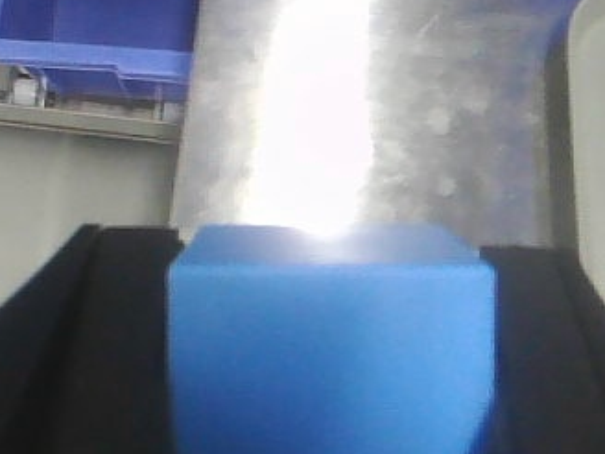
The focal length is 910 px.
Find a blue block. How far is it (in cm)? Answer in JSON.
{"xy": [331, 358], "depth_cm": 8.9}
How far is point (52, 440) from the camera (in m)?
0.080
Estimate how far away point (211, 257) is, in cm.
9.1
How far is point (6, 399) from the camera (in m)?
0.077
